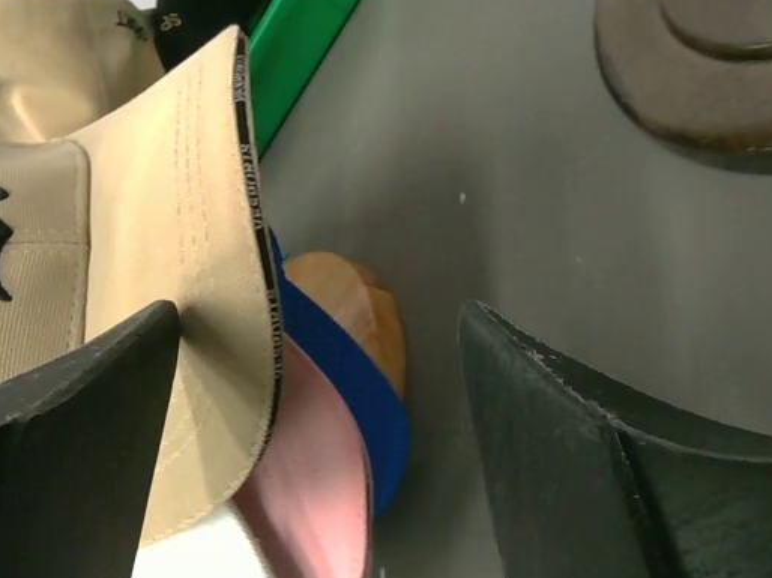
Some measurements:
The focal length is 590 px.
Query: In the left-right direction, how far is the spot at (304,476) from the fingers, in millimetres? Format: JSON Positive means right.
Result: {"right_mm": -5}
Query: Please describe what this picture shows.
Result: A gripper with two dark fingers is over a grey surface, near a pile of tan, pink and blue items, with a green object behind them and a round brown object at the top right.
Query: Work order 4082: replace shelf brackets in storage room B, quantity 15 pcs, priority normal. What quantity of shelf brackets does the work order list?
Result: The work order lists 15 pcs of shelf brackets.
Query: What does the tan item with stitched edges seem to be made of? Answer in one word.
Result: Fabric
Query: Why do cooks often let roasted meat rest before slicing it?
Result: Resting helps the meat hold on to more of its juices when it is cut.
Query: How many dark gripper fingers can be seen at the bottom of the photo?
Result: There are two dark gripper fingers.
